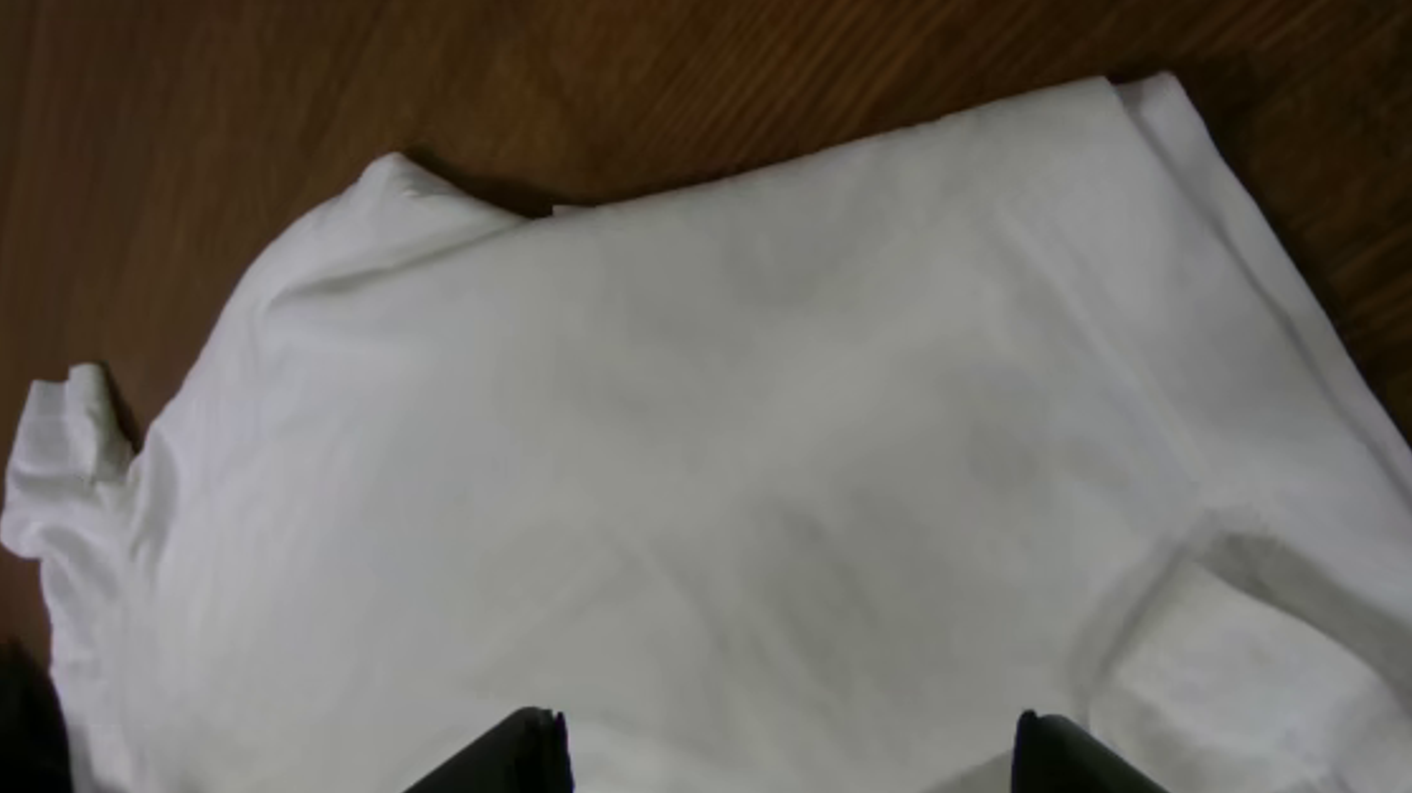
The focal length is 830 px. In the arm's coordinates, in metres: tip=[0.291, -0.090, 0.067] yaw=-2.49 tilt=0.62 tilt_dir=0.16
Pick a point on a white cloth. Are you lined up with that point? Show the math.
White cloth: at (794, 464)
Going straight down, the gripper lands at: (1007, 577)
Gap right in the picture ~ -0.049 m
Gap up in the picture ~ 0.017 m
Picture right, in the arm's axes = (cos(yaw), sin(yaw)) = (cos(-2.49), sin(-2.49)) = (-0.795, -0.606)
Picture up, in the arm's axes = (-sin(yaw), cos(yaw)) = (0.606, -0.795)
Move = gap right * picture right + gap up * picture up = -0.049 * (-0.795, -0.606) + 0.017 * (0.606, -0.795) = (0.049, 0.016) m
Target = tip + move = (0.291, -0.090) + (0.049, 0.016) = (0.340, -0.074) m
Distance to move = sqrt(0.049**2 + 0.016**2) = 0.052 m
Lined up (within 0.02 m)? 0.052 >= 0.02, so no
